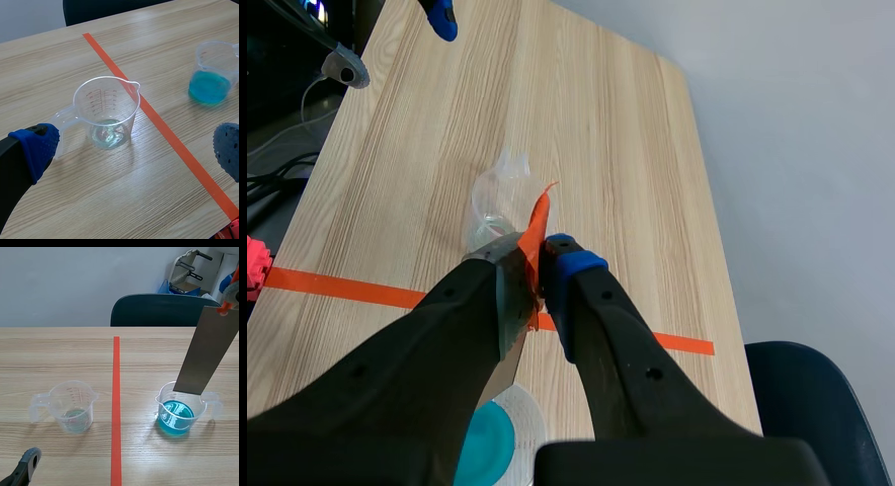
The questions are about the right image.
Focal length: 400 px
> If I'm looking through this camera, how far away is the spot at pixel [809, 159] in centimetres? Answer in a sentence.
From the viewpoint of this photo, the spot at pixel [809, 159] is 87 centimeters away.
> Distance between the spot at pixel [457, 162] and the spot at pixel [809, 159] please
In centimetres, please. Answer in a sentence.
Measured in 3D, the distance from the spot at pixel [457, 162] to the spot at pixel [809, 159] is 77 centimeters.
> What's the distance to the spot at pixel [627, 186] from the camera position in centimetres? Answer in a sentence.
The camera is separated from the spot at pixel [627, 186] by 64 centimeters.
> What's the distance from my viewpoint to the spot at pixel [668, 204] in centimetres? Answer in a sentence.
The distance from the camera to the spot at pixel [668, 204] is 67 centimeters.
